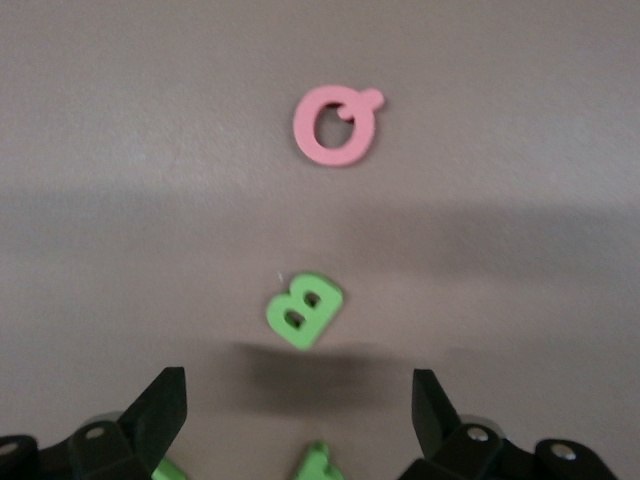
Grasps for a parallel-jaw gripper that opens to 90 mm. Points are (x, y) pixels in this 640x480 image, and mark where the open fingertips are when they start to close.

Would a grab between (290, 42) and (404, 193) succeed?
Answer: Yes

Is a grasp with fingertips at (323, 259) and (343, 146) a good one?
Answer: No

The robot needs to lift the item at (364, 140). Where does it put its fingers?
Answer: [[273, 147], [410, 104]]

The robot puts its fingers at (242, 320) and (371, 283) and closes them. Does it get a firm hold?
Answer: Yes

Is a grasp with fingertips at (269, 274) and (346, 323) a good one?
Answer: Yes

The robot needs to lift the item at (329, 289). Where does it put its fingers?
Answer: [[262, 273], [346, 335]]

